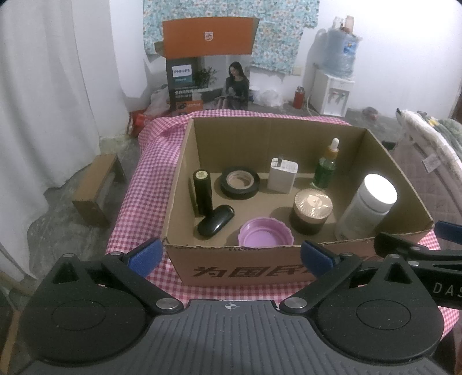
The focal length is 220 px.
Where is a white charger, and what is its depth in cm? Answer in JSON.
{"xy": [282, 174], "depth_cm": 33.3}
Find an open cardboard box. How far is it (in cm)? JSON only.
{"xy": [289, 270], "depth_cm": 20.6}
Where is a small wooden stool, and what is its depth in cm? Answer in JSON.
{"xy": [98, 190], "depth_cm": 74.3}
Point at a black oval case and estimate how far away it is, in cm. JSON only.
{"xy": [215, 221], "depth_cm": 29.8}
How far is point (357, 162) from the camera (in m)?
0.356
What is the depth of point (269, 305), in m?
0.061
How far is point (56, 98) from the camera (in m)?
0.743
